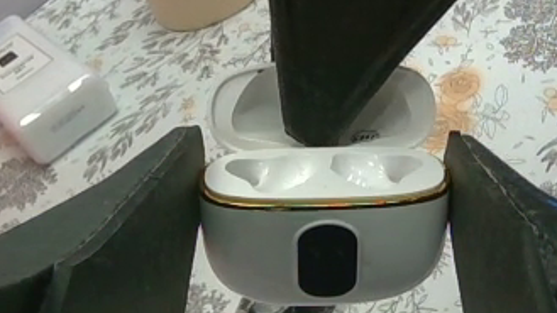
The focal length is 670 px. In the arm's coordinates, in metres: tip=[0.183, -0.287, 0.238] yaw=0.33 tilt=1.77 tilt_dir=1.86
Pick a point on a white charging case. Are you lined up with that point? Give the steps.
White charging case: pixel (305, 225)
Where the gripper would land, going straight down: (325, 147)
Offset right in the picture ≈ -0.004 m
Offset up in the picture ≈ -0.023 m
Picture right, in the arm's axes = (cos(yaw), sin(yaw)) = (cos(0.33), sin(0.33)) = (0.946, 0.324)
Picture up, in the arm's axes = (-sin(yaw), cos(yaw)) = (-0.324, 0.946)
Move = offset right * picture right + offset up * picture up = -0.004 * (0.946, 0.324) + (-0.023) * (-0.324, 0.946) = (0.004, -0.023) m
Target = tip + move = (0.183, -0.287) + (0.004, -0.023) = (0.187, -0.310) m
Length of the move = sqrt(0.004^2 + (-0.023)^2) = 0.023 m
Lined up (within 0.02 m)? 0.023 >= 0.02, so no
